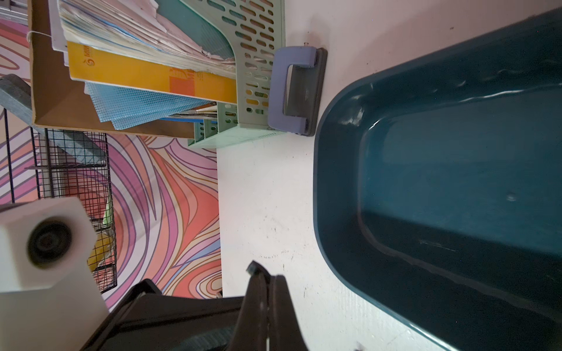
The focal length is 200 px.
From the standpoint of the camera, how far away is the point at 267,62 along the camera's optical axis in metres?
0.31

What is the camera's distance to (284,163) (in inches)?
13.73

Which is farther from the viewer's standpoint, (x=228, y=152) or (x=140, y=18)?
(x=228, y=152)

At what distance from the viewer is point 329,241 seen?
209 millimetres

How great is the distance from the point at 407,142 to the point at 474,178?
2.15 inches

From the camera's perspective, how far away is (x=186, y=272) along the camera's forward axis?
0.64m

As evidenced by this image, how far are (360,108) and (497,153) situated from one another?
0.10 metres

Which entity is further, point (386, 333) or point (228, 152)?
point (228, 152)

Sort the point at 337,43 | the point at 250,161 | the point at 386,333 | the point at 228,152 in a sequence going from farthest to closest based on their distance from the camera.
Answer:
the point at 228,152 → the point at 250,161 → the point at 337,43 → the point at 386,333

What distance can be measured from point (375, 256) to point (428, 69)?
16.4cm

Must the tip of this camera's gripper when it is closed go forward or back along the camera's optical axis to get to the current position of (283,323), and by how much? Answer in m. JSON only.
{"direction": "back", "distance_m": 0.034}

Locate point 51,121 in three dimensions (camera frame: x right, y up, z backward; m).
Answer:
(-0.353, 0.081, -0.316)

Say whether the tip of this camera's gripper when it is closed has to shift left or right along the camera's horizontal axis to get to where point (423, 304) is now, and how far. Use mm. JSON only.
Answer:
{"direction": "right", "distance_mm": 115}

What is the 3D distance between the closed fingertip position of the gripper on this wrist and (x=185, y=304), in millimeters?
54

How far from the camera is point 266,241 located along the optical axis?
407 mm

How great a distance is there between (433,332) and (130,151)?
66.7cm

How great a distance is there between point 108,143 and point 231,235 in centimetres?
39.7

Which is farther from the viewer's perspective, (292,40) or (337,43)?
(292,40)

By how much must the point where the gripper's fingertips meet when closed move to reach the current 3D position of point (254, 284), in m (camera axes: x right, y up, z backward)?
(-0.008, 0.007, 0.010)

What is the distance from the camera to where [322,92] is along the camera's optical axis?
27.2cm

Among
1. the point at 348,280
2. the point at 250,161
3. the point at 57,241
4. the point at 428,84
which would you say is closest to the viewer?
the point at 57,241

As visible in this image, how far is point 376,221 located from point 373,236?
17mm

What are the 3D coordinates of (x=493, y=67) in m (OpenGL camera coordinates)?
(0.135, 0.061, -0.119)

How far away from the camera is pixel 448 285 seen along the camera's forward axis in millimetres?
161

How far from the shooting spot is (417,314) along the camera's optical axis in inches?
5.54

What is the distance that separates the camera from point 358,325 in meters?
0.24

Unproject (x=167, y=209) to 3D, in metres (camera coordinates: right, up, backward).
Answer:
(-0.315, -0.097, -0.600)
